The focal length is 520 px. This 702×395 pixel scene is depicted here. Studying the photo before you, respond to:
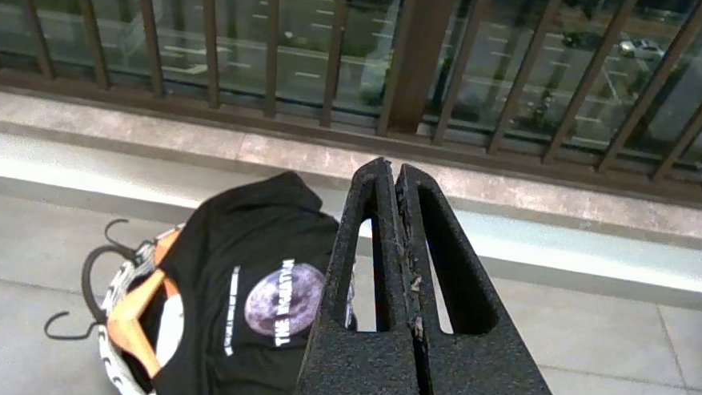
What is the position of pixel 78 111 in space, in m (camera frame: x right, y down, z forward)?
(-0.613, -0.194, 1.167)

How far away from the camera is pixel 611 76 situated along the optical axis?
101.8cm

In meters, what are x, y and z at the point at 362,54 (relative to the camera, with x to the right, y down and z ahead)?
(0.024, -0.294, 1.066)

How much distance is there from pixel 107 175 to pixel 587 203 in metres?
1.113

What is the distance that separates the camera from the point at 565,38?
96.7 cm

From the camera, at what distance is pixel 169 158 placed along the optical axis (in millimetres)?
1143

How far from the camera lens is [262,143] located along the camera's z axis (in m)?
1.166

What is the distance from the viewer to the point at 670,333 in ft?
4.153

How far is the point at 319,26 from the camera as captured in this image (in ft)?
3.349

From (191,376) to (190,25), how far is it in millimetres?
689

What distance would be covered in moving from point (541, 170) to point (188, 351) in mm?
811

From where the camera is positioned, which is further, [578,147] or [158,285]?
[578,147]

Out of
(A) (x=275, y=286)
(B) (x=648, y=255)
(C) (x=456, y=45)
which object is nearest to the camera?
(A) (x=275, y=286)

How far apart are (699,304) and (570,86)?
70.6 centimetres

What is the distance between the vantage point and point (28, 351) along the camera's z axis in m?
1.065

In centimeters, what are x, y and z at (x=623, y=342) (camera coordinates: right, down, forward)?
(64.8, 34.4, 123.7)

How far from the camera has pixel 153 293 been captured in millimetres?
807

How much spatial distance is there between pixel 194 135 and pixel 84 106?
266 mm

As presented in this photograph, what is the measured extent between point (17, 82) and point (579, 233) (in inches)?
51.62

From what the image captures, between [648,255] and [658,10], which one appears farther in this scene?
[648,255]

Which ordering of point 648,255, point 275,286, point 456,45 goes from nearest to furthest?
point 275,286
point 456,45
point 648,255

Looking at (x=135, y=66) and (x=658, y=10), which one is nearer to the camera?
(x=658, y=10)

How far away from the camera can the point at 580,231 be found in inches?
46.84
